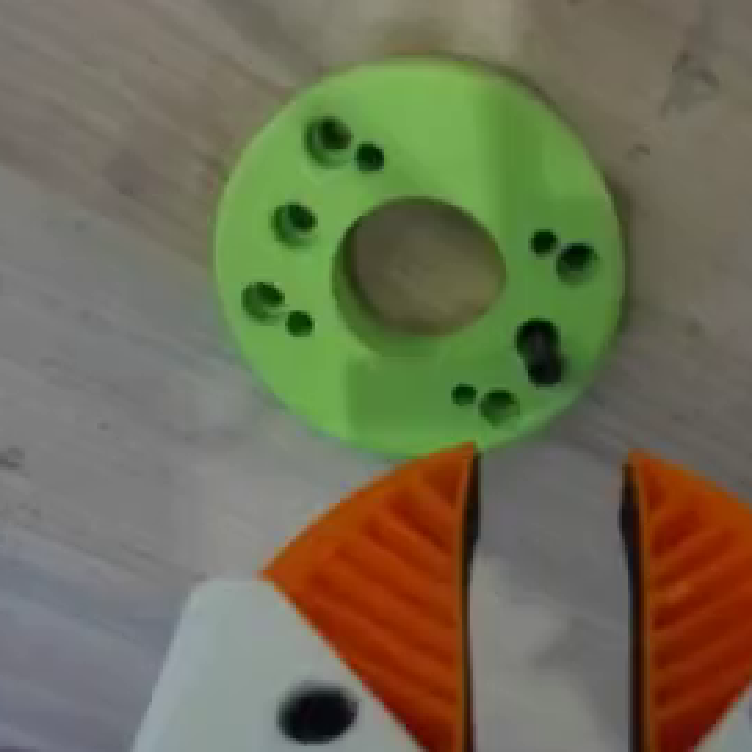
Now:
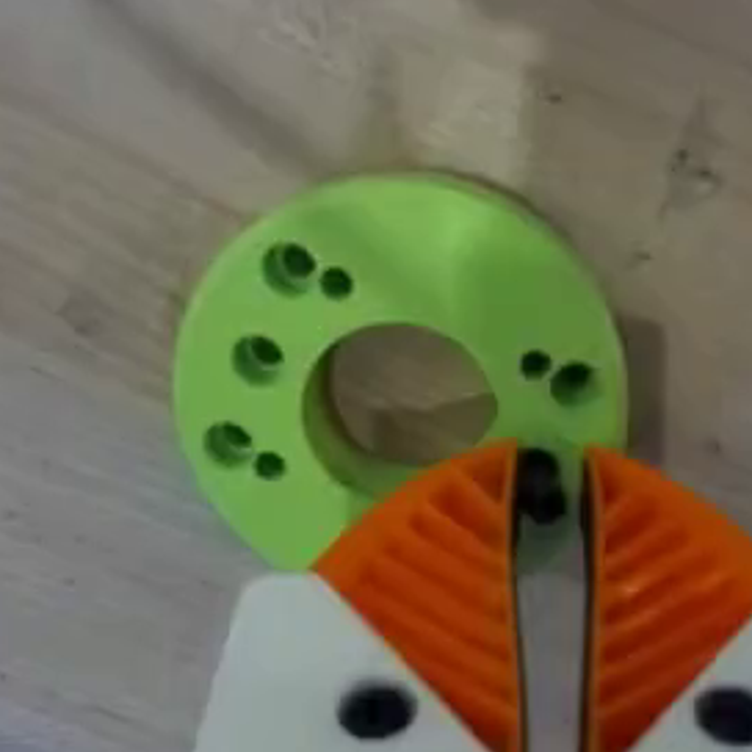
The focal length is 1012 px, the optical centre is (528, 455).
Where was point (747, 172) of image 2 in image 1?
[742, 77]
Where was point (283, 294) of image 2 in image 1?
[320, 165]
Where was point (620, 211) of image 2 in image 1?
[626, 106]
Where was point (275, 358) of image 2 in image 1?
[309, 224]
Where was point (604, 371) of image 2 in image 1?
[604, 254]
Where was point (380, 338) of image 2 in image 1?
[405, 212]
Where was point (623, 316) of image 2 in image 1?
[622, 203]
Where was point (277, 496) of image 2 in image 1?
[305, 352]
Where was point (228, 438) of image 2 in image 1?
[262, 297]
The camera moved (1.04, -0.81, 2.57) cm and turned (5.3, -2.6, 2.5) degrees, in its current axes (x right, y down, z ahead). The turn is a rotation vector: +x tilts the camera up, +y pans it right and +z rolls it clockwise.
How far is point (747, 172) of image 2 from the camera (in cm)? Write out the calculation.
Same point in image 1: (742, 77)
Lens distortion: small
Without the rotation = (742, 77) rotated by (-5.3, 2.6, -2.5) degrees = (769, 167)
Disparity in x = 769 - 747 = 22 px
Pixels from centre = 769 - 528 = 241 px
Depth = (focal length × move right - pixels from centre × move ahead) / disparity = (1012 × 1.04 - 241 × 2.57) / 22 = (1052.48 - 619.37) / 22 = 433.11 / 22 = 19.7 cm
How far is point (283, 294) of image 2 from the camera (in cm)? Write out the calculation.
Same point in image 1: (320, 165)
Lens distortion: small
Without the rotation = (320, 165) rotated by (-5.3, 2.6, -2.5) degrees = (361, 274)
Disparity in x = 361 - 283 = 78 px
Pixels from centre = 361 - 528 = -167 px
Depth = (focal length × move right - pixels from centre × move ahead) / disparity = (1012 × 1.04 - (-167) × 2.57) / 78 = (1052.48 - (-429.19)) / 78 = 1481.67 / 78 = 19.0 cm
